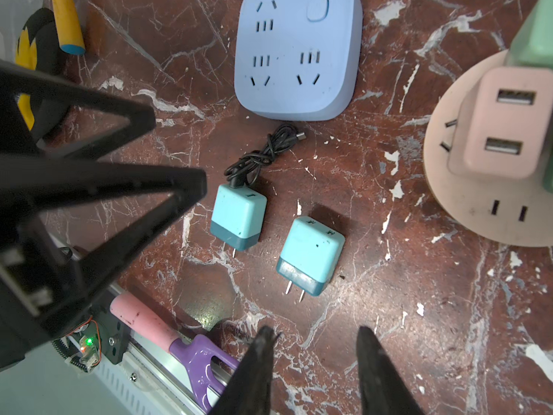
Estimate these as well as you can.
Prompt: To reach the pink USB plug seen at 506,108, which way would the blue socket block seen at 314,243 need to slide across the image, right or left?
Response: Right.

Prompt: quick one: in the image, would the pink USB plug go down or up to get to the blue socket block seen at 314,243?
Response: Down.

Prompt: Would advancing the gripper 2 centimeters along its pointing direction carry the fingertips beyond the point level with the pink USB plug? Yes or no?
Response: No.

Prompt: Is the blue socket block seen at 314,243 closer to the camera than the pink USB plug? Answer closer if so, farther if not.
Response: Farther.

